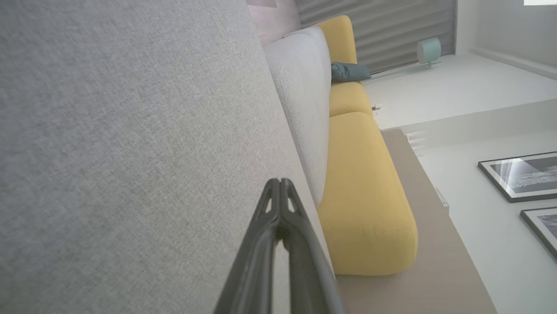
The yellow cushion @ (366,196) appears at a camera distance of 0.9 metres.
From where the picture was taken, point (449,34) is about 2.9 metres away.
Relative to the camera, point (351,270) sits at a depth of 0.9 metres.
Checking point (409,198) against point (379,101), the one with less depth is point (409,198).
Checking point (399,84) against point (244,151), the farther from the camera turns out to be point (399,84).
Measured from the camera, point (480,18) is 2.7 metres away.
